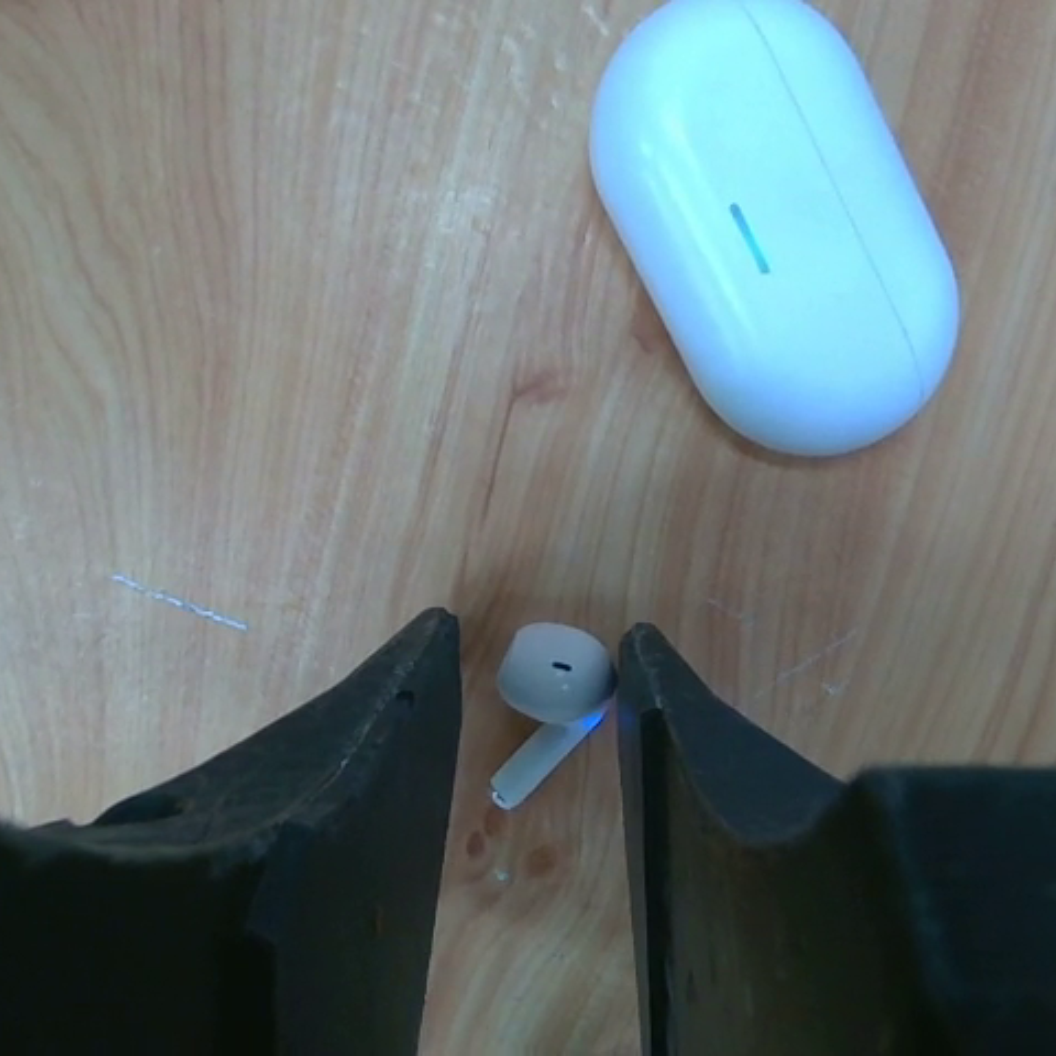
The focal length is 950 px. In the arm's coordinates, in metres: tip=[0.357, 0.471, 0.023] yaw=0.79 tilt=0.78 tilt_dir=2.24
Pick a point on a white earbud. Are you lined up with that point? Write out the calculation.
White earbud: at (553, 672)
Spot straight below the gripper: (535, 636)
Gap right in the picture ≈ 0.002 m
Gap up in the picture ≈ -0.005 m
Picture right, in the arm's axes = (cos(yaw), sin(yaw)) = (cos(0.79), sin(0.79)) = (0.704, 0.710)
Picture up, in the arm's axes = (-sin(yaw), cos(yaw)) = (-0.710, 0.704)
Move = gap right × picture right + gap up × picture up = 0.002 × (0.704, 0.710) + (-0.005) × (-0.710, 0.704) = (0.005, -0.002) m
Target = tip + move = (0.357, 0.471) + (0.005, -0.002) = (0.362, 0.469) m
Distance to move = √(0.005² + (-0.002)²) = 0.005 m
Lined up (within 0.02 m)? 0.005 < 0.02, so yes
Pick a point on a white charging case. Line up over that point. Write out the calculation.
White charging case: at (755, 181)
Spot straight below the gripper: (535, 636)
Gap right in the picture ≈ 0.028 m
Gap up in the picture ≈ 0.064 m
Picture right, in the arm's axes = (cos(yaw), sin(yaw)) = (cos(0.79), sin(0.79)) = (0.704, 0.710)
Picture up, in the arm's axes = (-sin(yaw), cos(yaw)) = (-0.710, 0.704)
Move = gap right × picture right + gap up × picture up = 0.028 × (0.704, 0.710) + 0.064 × (-0.710, 0.704) = (-0.026, 0.065) m
Target = tip + move = (0.357, 0.471) + (-0.026, 0.065) = (0.331, 0.536) m
Distance to move = √((-0.026)² + 0.065²) = 0.070 m
Lined up already (within 0.02 m)? 0.070 ≥ 0.02, so no
